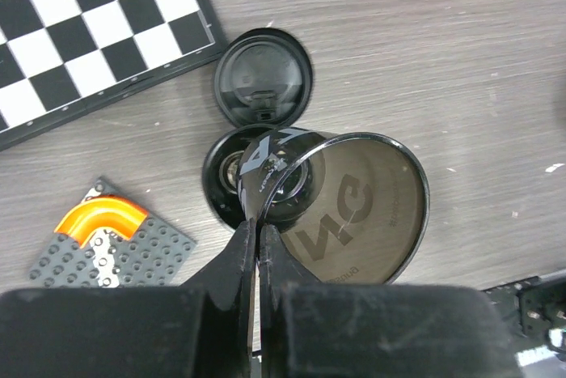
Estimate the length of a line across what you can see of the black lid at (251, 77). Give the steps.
True size ≈ 9.1 cm
Endpoints: (214, 78), (312, 76)
Size in the image = √((312 − 214)² + (78 − 76)²) = 98 px
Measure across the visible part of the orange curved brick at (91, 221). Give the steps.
True size ≈ 8.8 cm
Endpoints: (56, 228), (147, 211)
Size in the image = √((147 − 56)² + (228 − 211)²) = 93 px
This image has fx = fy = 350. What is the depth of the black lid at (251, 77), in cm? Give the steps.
Depth = focal length × true size / size in the image = 350 × 9.1 / 98 = 32.5 cm
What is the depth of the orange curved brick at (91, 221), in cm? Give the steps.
Depth = focal length × true size / size in the image = 350 × 8.8 / 93 = 33.1 cm
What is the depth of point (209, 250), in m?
0.404
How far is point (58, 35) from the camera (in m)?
0.331
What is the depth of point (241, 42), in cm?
31.5
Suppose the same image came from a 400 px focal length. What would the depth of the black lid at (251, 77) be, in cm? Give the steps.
Depth = focal length × true size / size in the image = 400 × 9.1 / 98 = 37.1 cm
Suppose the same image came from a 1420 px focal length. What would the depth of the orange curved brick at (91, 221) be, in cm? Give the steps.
Depth = focal length × true size / size in the image = 1420 × 8.8 / 93 = 134.4 cm
